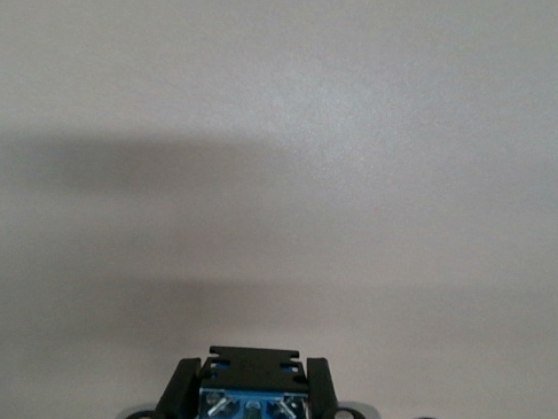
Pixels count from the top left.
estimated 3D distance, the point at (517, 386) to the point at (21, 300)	31cm.
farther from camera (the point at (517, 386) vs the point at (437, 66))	The point at (517, 386).
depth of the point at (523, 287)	27cm.
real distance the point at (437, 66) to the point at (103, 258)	21cm.
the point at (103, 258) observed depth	25cm.
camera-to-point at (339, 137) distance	25cm.
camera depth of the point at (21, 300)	25cm.
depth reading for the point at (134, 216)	24cm.
